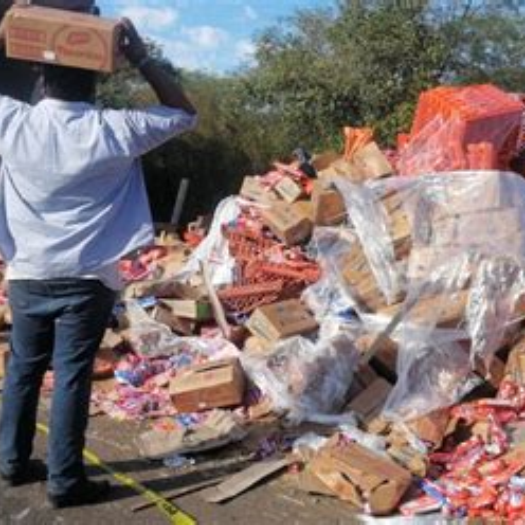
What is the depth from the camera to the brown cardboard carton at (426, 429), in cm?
517.6
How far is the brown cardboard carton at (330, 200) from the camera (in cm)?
704.7
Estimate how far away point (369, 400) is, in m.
5.559
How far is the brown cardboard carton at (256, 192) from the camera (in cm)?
777.0
